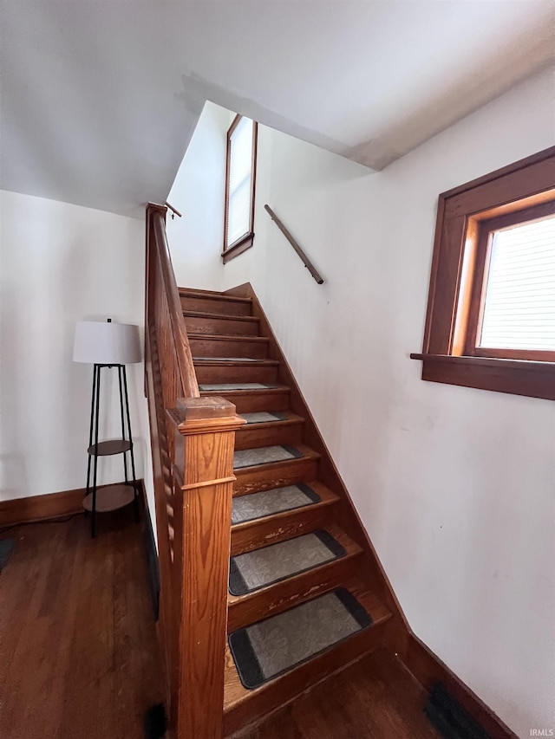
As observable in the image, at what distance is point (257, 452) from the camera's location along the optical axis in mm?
1760

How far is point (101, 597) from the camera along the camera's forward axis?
1.55m

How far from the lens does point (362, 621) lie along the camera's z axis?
1295 mm

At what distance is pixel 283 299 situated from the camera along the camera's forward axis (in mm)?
2252

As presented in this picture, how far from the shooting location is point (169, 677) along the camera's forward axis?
1029 millimetres

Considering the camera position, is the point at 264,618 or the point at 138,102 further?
the point at 264,618

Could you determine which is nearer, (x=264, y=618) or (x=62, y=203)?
(x=264, y=618)

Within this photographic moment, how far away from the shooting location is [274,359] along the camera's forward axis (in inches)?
91.9

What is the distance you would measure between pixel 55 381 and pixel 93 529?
1.09 meters

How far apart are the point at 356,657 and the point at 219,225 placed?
12.5 feet

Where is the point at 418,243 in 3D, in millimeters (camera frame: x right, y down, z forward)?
(598, -537, 1229)

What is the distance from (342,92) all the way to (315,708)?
2.18m

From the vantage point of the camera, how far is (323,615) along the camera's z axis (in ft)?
4.31

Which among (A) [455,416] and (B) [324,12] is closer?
(B) [324,12]

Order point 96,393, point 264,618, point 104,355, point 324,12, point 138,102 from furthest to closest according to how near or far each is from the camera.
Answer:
1. point 96,393
2. point 104,355
3. point 264,618
4. point 138,102
5. point 324,12

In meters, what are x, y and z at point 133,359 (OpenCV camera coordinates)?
(-0.99, -0.07, 1.99)

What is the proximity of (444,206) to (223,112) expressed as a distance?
11.7ft

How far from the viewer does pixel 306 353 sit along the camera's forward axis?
1.95 m

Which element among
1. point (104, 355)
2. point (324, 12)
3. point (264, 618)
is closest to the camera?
point (324, 12)

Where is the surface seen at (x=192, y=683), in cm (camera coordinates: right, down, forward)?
(-25, 92, 84)

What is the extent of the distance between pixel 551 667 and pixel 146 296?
242cm

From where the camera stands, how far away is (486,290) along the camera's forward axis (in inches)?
42.3

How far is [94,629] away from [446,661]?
1543mm
